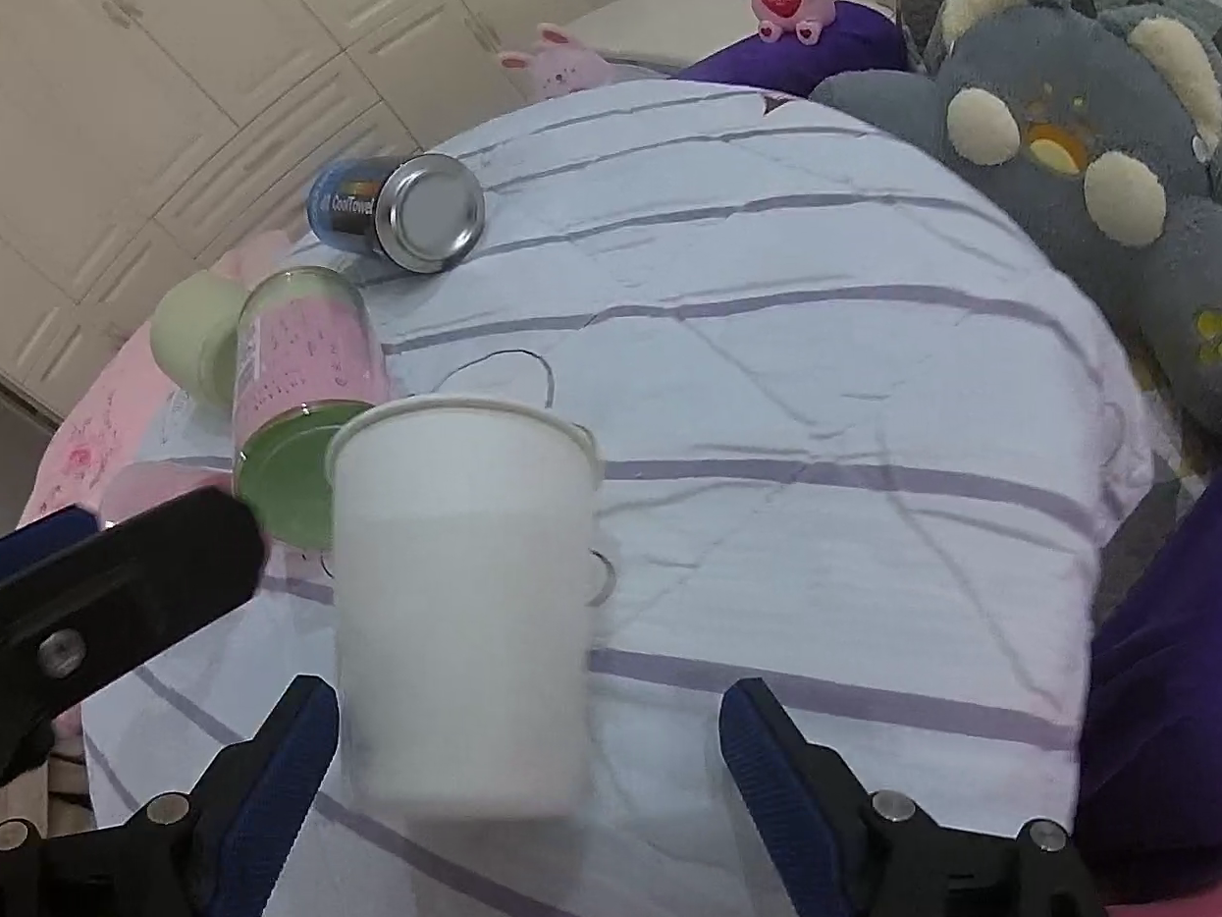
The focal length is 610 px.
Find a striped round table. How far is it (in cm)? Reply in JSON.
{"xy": [831, 405], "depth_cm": 15.2}
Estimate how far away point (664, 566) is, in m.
0.157
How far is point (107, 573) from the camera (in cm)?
6.1
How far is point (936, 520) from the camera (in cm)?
12.4
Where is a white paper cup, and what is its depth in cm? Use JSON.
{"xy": [462, 613], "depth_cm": 11.8}
